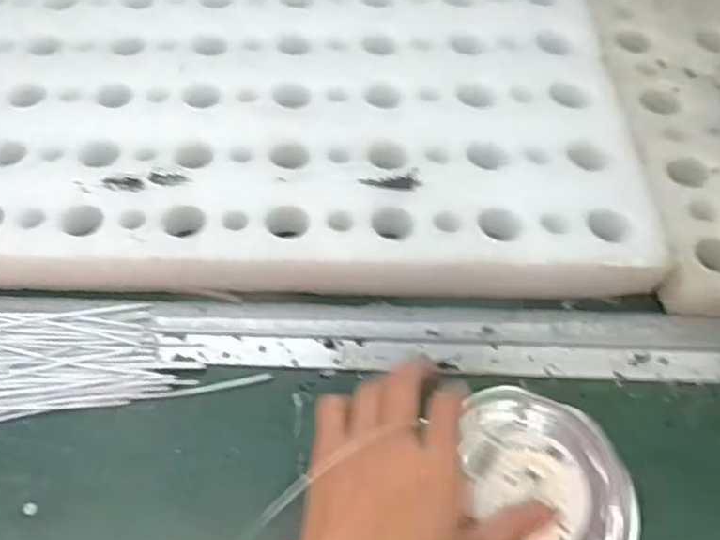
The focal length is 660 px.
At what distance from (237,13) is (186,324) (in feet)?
0.958

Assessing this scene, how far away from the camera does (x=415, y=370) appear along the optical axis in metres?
0.351

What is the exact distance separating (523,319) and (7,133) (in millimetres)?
390

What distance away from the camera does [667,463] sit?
41.2 centimetres

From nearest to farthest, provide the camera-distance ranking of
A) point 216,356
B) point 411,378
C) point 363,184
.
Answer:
point 411,378 < point 216,356 < point 363,184

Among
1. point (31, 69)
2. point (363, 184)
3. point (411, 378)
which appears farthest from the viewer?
point (31, 69)

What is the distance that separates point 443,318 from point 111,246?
222mm

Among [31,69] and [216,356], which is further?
[31,69]

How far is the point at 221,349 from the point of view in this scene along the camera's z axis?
0.416m

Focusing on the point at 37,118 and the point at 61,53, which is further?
the point at 61,53

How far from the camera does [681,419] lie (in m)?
0.426

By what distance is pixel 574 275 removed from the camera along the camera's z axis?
0.439 meters

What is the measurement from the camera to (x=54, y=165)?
17.57 inches

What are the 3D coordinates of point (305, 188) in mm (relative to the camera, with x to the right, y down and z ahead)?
(-40, -56, 451)

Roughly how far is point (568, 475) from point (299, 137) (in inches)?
10.97

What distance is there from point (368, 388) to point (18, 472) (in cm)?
21.2

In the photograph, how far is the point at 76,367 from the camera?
0.395 m

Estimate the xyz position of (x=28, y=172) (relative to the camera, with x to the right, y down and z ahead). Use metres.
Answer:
(-0.237, -0.070, 0.442)

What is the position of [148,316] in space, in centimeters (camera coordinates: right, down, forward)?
(-14.0, 3.0, 41.9)

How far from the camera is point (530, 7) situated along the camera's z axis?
1.899 feet

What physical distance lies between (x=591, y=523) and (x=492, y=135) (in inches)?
10.28

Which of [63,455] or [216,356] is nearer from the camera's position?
[63,455]

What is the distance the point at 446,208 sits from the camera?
44.8 cm
